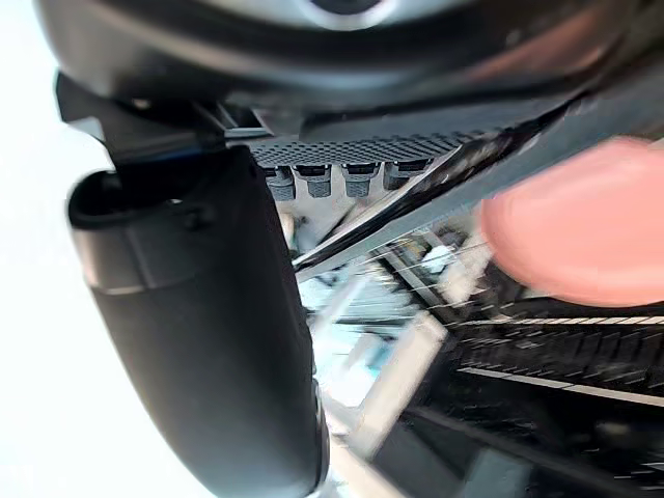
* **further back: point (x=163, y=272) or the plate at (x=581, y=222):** the plate at (x=581, y=222)
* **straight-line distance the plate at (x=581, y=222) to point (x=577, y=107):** 298 millimeters
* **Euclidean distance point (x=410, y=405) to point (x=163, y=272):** 594 millimeters
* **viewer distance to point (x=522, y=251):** 356 millimeters
